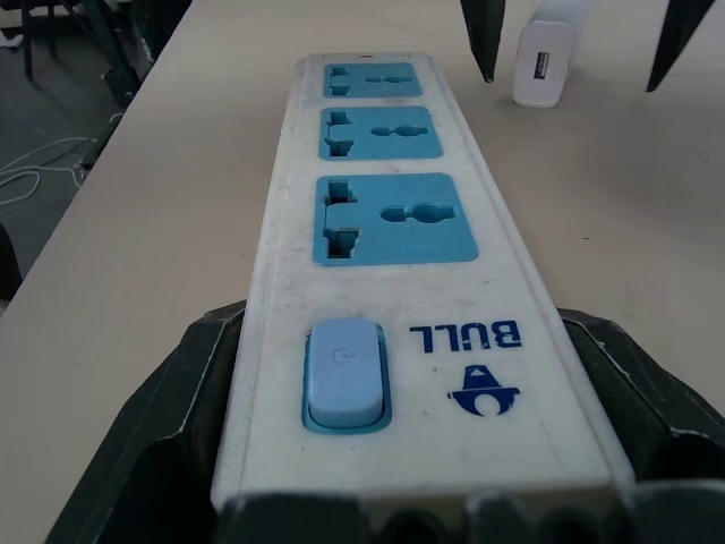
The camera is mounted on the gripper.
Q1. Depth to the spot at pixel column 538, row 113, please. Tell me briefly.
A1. It's roughly 21.4 cm from the lens.

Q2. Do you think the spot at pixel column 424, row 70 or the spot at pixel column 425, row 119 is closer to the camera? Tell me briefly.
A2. I'd say the spot at pixel column 425, row 119.

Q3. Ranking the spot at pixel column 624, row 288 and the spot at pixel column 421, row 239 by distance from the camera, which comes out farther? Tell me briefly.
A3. The spot at pixel column 624, row 288 is farther.

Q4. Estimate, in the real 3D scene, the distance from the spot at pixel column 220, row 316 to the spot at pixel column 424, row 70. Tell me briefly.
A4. Close to 11.8 cm.

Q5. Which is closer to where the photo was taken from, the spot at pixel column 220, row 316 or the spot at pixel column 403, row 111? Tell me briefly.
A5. the spot at pixel column 220, row 316

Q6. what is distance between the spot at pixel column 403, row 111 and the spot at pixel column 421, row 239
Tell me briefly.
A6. It's about 5.9 cm.

